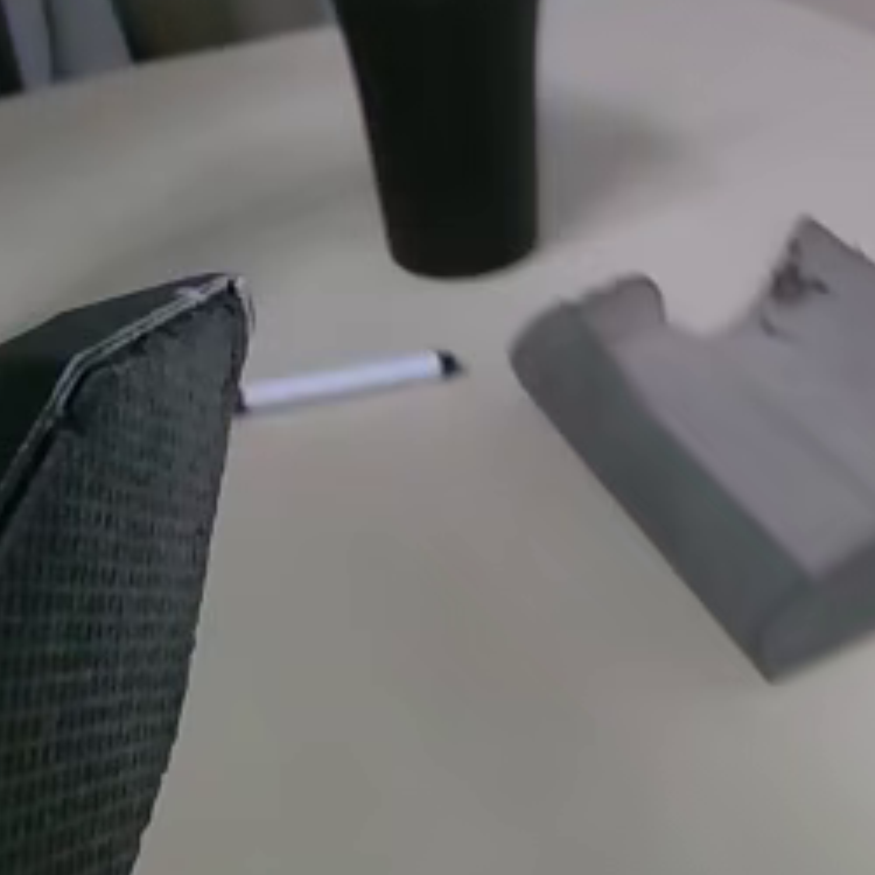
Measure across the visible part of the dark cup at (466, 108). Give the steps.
True span ≈ 6.3 cm
Opposite edges: (362, 108), (533, 108)
Span in the image = 533 − 362 = 171 px
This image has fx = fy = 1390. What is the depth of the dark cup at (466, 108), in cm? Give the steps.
Depth = focal length × true span / span in the image = 1390 × 6.3 / 171 = 51.2 cm
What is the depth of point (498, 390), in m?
0.462
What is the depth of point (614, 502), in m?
0.405
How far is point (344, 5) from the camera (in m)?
0.478
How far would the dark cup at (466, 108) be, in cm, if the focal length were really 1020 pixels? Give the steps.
Depth = focal length × true span / span in the image = 1020 × 6.3 / 171 = 37.6 cm
